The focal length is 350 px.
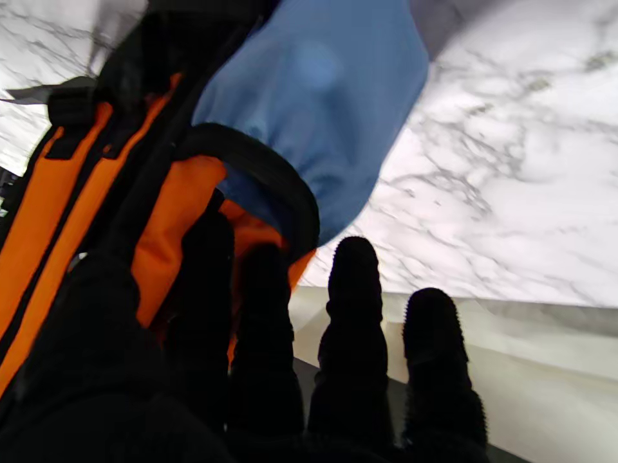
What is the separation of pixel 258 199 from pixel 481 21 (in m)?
0.135

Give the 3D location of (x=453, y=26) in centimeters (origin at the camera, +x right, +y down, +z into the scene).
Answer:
(6.7, -9.7, 18.1)

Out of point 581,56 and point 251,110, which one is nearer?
point 251,110

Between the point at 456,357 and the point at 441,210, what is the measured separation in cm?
22.0

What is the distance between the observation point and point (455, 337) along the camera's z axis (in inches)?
4.69

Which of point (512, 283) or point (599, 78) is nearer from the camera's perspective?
point (599, 78)

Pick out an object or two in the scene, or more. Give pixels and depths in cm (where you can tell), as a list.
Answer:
- black-rimmed side pocket [269,174]: 11.6 cm
- umbrella [320,97]

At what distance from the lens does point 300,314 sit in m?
0.908

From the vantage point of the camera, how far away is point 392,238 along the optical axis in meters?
0.396

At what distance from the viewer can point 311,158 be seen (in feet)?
0.406

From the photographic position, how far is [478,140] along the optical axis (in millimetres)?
238

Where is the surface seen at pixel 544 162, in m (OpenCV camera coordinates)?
(0.142, -0.042, 0.236)

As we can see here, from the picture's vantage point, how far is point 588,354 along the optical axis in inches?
20.83

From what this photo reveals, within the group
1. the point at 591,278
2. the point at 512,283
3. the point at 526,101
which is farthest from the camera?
the point at 512,283

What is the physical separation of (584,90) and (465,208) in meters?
0.125

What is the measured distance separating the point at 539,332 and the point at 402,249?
1.064 ft

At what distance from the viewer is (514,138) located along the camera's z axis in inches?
8.95

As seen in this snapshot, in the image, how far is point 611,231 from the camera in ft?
0.893
